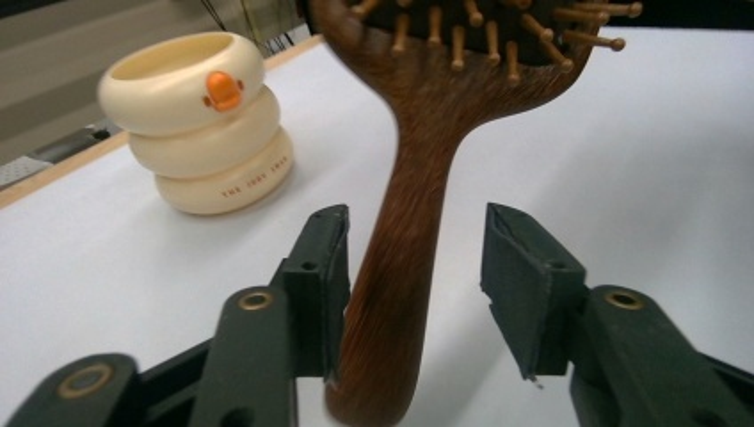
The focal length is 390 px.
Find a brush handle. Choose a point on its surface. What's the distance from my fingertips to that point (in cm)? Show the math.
Where the fingertips would meet: at (410, 238), depth ~ 11.4 cm
Brush handle: at (370, 395), depth ~ 9.8 cm
Ahead = object depth - fingertip depth = 9.8 - 11.4 = -1.6 cm
Right of the fingertips ~ -1.1 cm
Down from the fingertips ~ 3.9 cm
Straight-line distance = sqrt(ahead**2 + right**2 + down**2) = sqrt((-1.6)**2 + (-1.1)**2 + 3.9**2) = 4.4 cm
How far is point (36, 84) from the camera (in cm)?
108.8
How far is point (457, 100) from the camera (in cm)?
11.1
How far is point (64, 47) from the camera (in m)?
1.102
